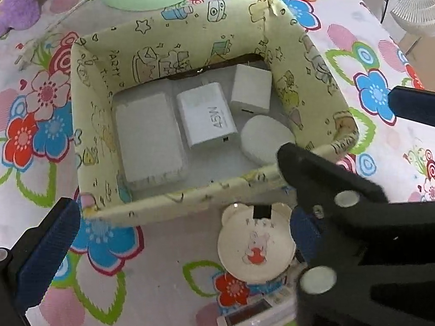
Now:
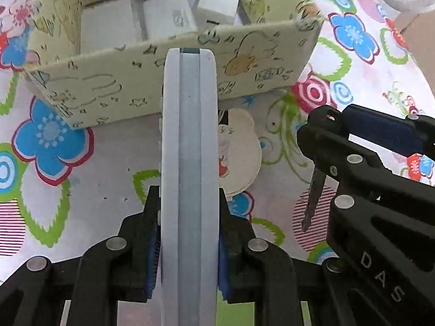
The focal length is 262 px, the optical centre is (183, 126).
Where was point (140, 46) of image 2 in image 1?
[196, 195]
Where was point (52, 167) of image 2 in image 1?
[105, 260]
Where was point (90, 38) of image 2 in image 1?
[129, 140]
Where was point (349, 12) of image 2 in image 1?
[372, 68]
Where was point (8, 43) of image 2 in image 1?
[38, 127]
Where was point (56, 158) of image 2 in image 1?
[108, 252]
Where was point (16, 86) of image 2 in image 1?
[55, 179]
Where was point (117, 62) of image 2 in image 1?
[175, 209]
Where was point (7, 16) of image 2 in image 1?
[30, 93]
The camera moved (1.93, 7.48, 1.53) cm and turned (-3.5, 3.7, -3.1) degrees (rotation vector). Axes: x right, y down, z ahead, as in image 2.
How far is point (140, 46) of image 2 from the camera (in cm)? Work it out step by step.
Same point in image 1: (196, 195)
Lens distortion: small
With the camera's turn undone = (196, 195) rotated by (3.5, -3.7, 3.1) degrees = (176, 178)
Parallax in y = 178 − 46 = 132 px
Pixels from centre = 178 − 126 = 52 px
Depth = (focal length × move down − pixels from centre × move ahead) ÷ parallax = (262 × 7.48 − 52 × 1.53) ÷ 132 = (1959.76 − 79.56) ÷ 132 = 1880.2 ÷ 132 = 14.2 cm
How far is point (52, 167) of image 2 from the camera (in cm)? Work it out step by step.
Same point in image 1: (105, 260)
Lens distortion: too large to triangulate
Depth by eye ≈ 20.7 cm
